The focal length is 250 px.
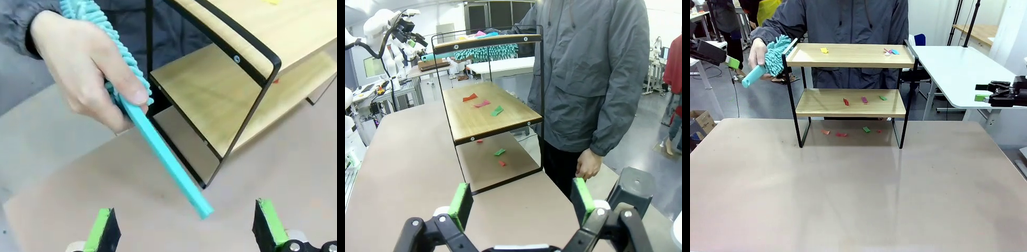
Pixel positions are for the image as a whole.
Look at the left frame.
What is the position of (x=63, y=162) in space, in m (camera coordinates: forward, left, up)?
(1.457, 0.648, -0.222)

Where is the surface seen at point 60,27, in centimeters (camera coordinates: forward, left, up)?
(21.9, 10.5, 9.7)

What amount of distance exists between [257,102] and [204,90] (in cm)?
18.8

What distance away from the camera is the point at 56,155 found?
1485 millimetres

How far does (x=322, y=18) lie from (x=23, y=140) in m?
1.753

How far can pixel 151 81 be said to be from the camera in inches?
17.86

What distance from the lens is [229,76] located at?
0.447 m

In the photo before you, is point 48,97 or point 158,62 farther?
point 48,97

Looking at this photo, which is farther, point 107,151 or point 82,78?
point 107,151

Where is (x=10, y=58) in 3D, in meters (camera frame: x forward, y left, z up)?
(1.914, 1.419, 0.623)

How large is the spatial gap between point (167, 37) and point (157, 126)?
0.787ft

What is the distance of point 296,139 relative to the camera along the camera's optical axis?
0.574 metres

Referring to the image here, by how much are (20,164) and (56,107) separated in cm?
47.2

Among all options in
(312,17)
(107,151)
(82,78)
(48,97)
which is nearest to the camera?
(82,78)

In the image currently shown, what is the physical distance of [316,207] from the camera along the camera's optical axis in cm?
48.8

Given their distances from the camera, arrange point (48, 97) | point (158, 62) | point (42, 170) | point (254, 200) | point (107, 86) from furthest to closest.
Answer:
point (48, 97)
point (42, 170)
point (158, 62)
point (254, 200)
point (107, 86)

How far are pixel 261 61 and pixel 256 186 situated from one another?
36.0 cm

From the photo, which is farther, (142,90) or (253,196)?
(253,196)

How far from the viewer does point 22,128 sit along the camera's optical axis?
62.16 inches

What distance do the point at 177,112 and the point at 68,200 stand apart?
31.5 centimetres

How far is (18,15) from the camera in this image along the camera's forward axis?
230 millimetres

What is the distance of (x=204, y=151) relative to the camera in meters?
0.547

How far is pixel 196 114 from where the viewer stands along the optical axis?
403 mm
